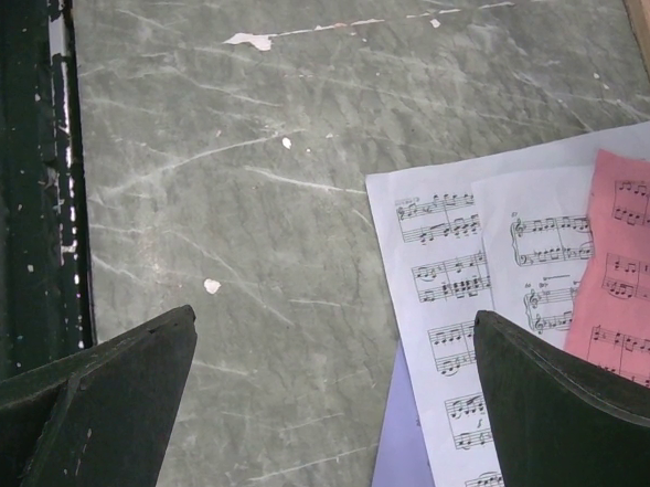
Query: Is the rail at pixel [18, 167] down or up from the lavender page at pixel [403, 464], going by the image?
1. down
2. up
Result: 2. up
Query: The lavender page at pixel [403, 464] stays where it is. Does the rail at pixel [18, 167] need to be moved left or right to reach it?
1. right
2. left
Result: 1. right
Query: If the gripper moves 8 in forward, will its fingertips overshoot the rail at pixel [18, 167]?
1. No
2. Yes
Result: 2. Yes
